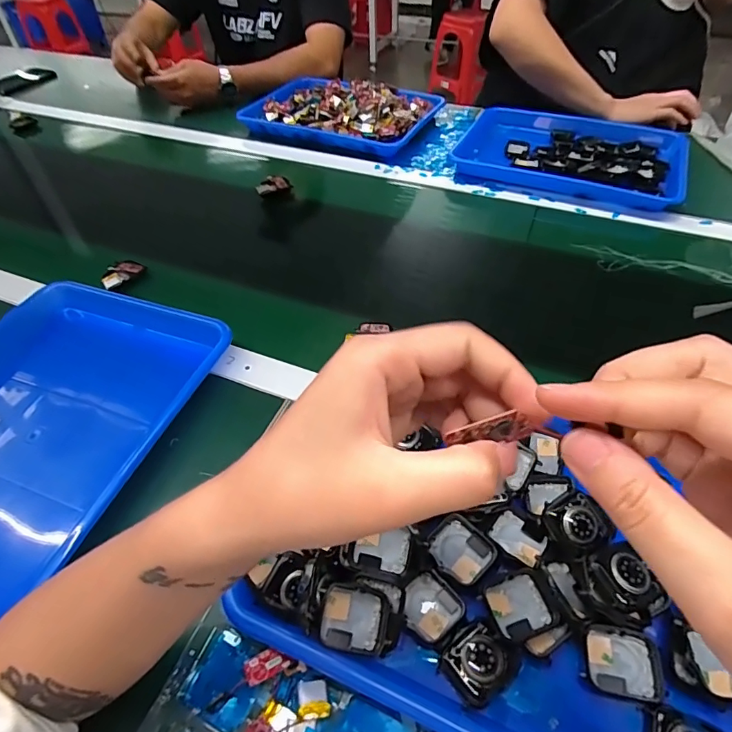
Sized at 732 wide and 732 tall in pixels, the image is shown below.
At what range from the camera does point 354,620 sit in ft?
0.960

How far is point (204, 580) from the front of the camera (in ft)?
0.638

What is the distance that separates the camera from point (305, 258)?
1752 millimetres

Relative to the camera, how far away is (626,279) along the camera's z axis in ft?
1.852

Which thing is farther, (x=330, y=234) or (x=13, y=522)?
(x=330, y=234)

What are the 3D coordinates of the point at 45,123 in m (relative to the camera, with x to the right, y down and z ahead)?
(-0.715, -0.540, 1.043)

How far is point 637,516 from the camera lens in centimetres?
13.2

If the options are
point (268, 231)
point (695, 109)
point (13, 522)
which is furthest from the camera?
point (268, 231)

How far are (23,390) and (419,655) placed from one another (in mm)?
508

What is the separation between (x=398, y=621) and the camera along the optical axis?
296mm

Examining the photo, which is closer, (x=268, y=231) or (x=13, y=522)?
(x=13, y=522)

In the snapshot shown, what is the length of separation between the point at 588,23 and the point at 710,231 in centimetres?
57.3

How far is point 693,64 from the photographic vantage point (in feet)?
3.194

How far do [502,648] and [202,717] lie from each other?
0.192 m

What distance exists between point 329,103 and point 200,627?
84.3 centimetres

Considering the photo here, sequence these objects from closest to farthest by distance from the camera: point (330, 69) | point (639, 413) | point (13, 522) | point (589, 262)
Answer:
1. point (639, 413)
2. point (13, 522)
3. point (589, 262)
4. point (330, 69)

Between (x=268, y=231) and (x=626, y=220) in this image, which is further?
(x=268, y=231)

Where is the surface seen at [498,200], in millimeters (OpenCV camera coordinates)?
(195, -243, 687)

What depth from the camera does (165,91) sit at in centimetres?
90.6

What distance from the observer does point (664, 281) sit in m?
0.556

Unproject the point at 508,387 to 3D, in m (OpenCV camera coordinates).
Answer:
(0.052, 0.008, 0.169)

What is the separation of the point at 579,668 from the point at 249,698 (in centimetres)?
20.4

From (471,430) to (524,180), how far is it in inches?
25.41
